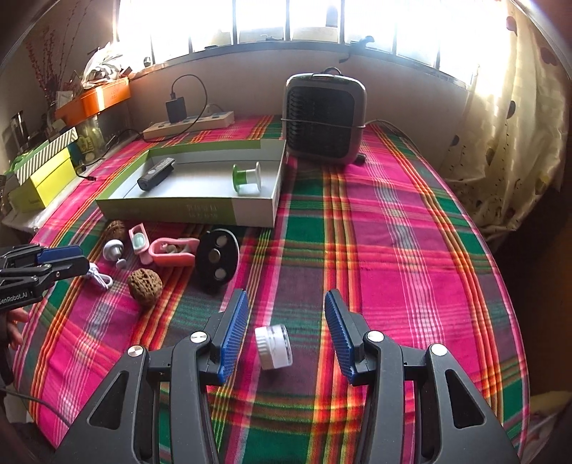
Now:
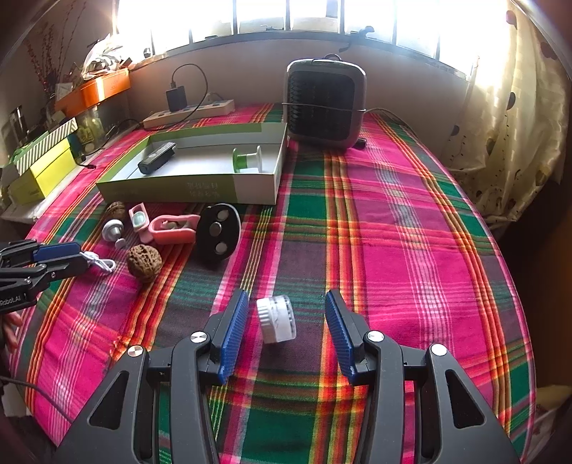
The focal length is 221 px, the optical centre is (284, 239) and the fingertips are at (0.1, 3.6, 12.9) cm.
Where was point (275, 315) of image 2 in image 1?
[272, 344]
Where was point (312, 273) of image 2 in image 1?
[310, 299]
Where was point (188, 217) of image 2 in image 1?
[188, 241]
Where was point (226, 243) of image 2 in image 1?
[225, 269]
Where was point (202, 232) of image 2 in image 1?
[201, 258]
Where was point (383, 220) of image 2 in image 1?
[381, 242]
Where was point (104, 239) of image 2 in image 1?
[104, 258]
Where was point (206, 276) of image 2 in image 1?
[205, 301]
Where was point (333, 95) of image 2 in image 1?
[332, 111]
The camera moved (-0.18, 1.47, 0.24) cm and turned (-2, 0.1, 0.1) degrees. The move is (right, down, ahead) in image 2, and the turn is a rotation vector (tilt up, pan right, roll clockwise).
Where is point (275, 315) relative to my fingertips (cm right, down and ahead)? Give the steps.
Match in image 1: (272, 344)
Lens distortion: too large to triangulate
Depth ~ 11.2 cm
Right of the camera ~ -0.5 cm
Down from the camera ~ 4.0 cm
Offset = (right, down, depth) - fingertips = (-0.5, 4.0, 11.2) - (0.1, 3.6, 12.9) = (-0.6, 0.4, -1.7) cm
Between the fingers? yes
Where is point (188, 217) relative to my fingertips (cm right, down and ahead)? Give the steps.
Match in image 1: (188, 241)
Lens distortion: too large to triangulate
Depth ~ 17.8 cm
Right of the camera ~ -8.3 cm
Down from the camera ~ -1.9 cm
Offset = (right, down, depth) - fingertips = (-8.3, -1.9, 17.8) - (0.1, 3.6, 12.9) = (-8.4, -5.5, 4.9) cm
Between the fingers? no
